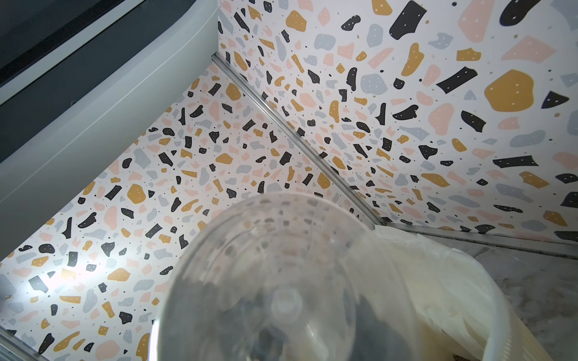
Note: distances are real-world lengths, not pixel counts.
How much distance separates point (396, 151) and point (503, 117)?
22.1 cm

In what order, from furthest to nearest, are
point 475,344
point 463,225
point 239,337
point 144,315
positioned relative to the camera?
point 144,315 > point 463,225 > point 475,344 > point 239,337

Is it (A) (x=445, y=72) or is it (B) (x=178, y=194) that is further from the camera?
(B) (x=178, y=194)

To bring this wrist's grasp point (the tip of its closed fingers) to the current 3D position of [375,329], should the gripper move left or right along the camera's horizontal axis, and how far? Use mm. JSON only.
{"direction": "right", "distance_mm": 40}

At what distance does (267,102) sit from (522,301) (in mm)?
839

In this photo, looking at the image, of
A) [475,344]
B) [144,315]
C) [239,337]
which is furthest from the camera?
[144,315]

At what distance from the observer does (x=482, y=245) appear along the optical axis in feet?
1.664

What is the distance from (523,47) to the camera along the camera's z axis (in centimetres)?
26.5

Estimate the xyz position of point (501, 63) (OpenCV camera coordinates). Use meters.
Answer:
(0.311, -0.155, 0.289)

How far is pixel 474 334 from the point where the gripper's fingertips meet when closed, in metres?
0.425

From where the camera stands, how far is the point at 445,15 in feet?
0.964

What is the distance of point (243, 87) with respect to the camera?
802mm

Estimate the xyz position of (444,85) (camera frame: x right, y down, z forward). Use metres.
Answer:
(0.282, -0.155, 0.358)

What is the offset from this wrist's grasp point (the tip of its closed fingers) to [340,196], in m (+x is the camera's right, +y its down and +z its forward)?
(0.239, 0.018, 0.782)

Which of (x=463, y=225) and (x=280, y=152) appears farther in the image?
(x=280, y=152)

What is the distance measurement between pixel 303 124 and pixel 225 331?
73.2cm

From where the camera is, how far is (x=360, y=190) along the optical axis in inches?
32.47

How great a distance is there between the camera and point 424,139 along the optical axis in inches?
18.20

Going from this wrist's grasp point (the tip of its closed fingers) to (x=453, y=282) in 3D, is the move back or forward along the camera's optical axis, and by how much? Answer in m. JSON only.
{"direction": "forward", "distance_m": 0.163}

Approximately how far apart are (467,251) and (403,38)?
51.1cm

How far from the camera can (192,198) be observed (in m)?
0.755

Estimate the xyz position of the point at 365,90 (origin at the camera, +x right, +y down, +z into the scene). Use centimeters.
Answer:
(18.9, -19.4, 47.5)

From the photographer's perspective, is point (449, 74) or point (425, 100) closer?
point (449, 74)

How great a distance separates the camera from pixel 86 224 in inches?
26.38

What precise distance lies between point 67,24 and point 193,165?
1496mm

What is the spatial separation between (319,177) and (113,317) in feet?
2.772

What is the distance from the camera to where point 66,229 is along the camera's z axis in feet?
2.150
